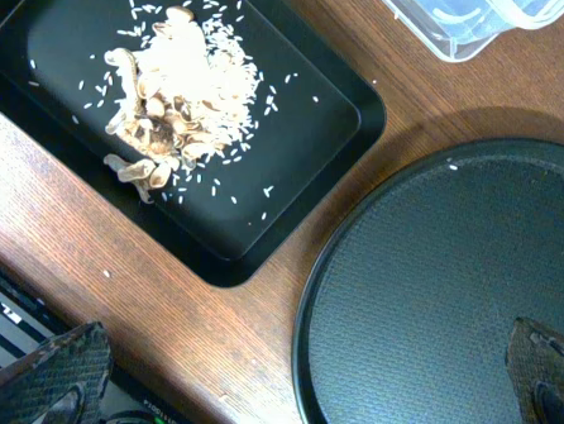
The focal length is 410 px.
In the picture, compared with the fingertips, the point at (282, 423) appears lower.
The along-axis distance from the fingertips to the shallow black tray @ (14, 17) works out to 25.9 centimeters.
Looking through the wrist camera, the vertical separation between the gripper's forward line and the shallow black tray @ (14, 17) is 5.9 centimeters up.
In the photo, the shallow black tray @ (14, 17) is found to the left of the gripper.
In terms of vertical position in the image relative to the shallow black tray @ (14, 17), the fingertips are further down.
